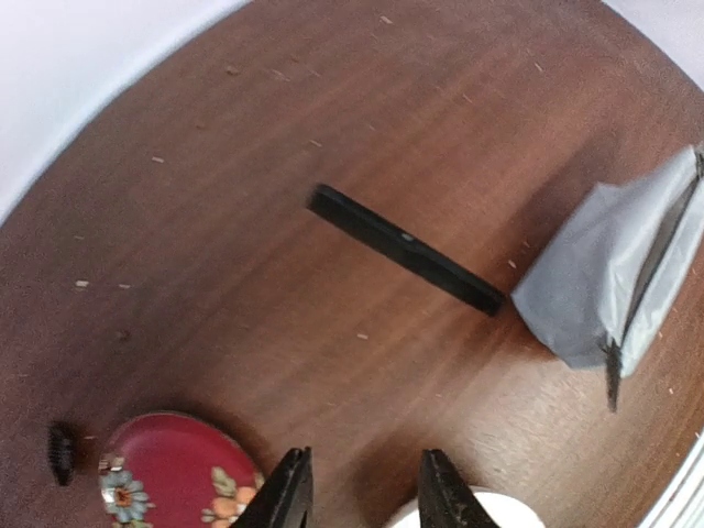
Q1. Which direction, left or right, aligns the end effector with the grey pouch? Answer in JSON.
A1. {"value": "right"}

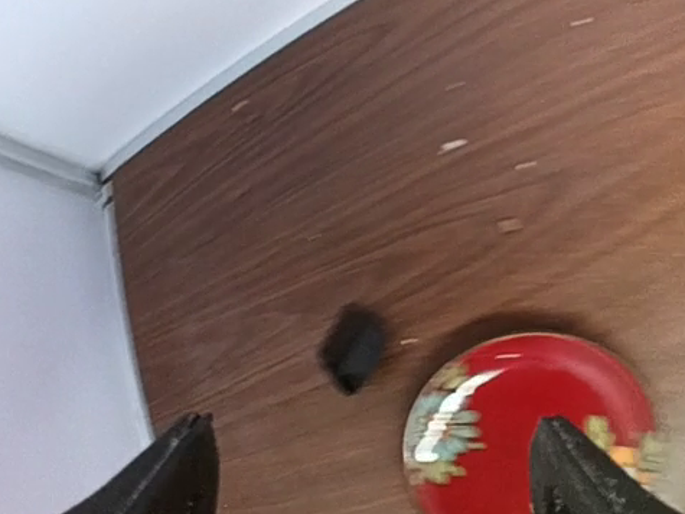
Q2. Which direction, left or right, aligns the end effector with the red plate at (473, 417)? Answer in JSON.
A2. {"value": "right"}

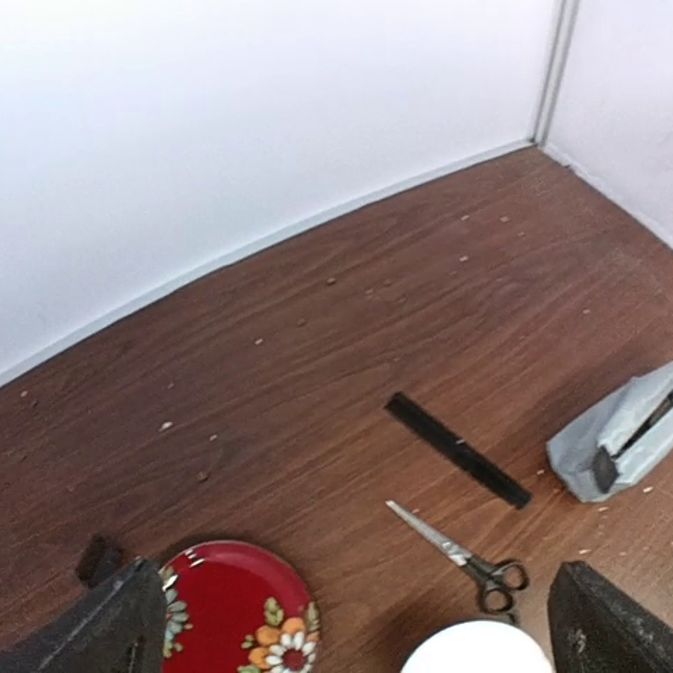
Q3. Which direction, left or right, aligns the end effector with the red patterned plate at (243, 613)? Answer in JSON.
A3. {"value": "left"}

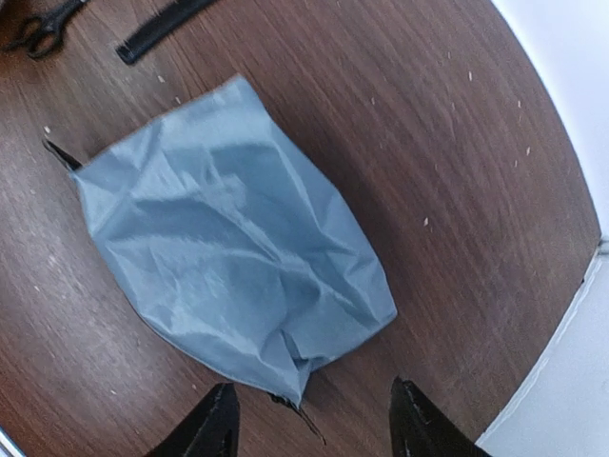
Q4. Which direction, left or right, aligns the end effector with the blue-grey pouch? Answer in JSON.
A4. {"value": "left"}

